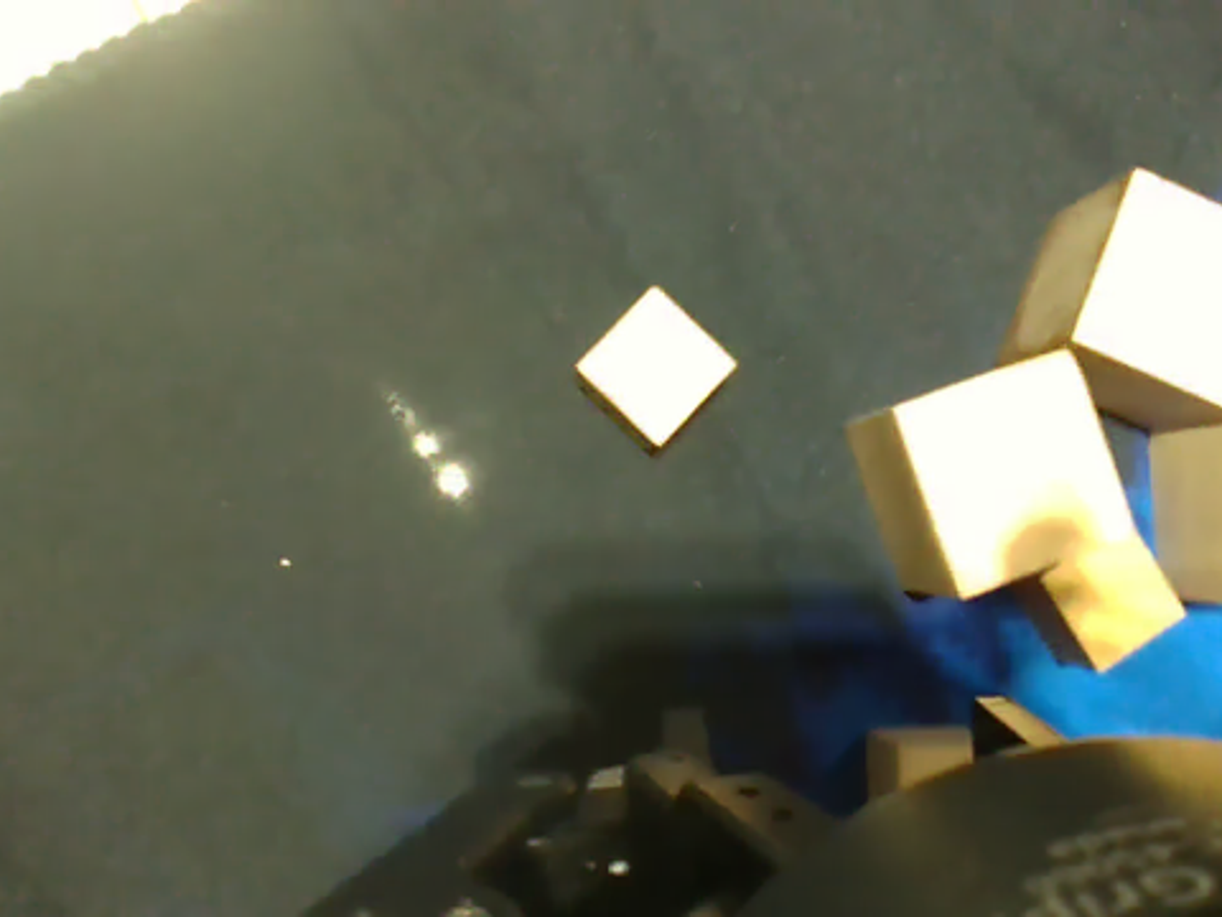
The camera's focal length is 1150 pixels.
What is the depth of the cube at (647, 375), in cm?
31.6
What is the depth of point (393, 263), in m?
0.33
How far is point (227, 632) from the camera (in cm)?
31.1
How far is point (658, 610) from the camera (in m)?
0.33
